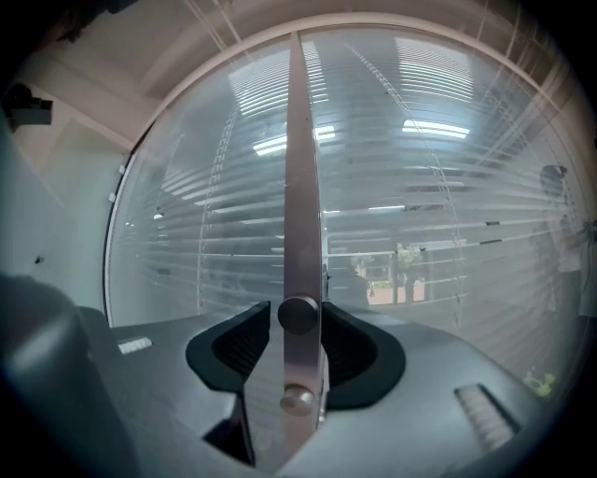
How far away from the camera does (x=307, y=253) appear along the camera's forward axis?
10.2 cm

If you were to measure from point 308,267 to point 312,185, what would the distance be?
6.4 centimetres

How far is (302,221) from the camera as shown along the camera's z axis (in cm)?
10.6

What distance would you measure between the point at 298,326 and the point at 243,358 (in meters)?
0.044

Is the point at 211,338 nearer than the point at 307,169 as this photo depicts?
Yes

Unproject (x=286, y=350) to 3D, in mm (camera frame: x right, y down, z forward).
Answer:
(-8, 93, 94)

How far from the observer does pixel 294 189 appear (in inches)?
4.35

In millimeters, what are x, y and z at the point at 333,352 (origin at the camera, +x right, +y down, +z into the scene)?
(23, 73, 70)

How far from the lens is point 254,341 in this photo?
73 millimetres

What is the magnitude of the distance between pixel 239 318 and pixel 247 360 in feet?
0.097

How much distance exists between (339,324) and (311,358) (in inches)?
2.20

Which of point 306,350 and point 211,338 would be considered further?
point 306,350

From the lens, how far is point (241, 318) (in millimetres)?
65

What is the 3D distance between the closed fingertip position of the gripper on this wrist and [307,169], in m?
0.109

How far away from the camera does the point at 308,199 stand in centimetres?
10.8

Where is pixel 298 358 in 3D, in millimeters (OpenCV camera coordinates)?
(1, 100, 92)

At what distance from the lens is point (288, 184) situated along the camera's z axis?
0.112m

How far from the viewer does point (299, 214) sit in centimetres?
10.7

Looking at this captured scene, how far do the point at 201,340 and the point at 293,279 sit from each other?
69 mm

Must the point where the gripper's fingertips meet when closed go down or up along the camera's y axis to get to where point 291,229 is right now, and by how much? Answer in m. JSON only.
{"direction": "up", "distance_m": 0.057}

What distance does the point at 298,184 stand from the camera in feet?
0.363

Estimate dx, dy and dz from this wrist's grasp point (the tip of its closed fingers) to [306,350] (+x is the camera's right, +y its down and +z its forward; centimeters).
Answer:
(1.5, 3.9, -1.3)
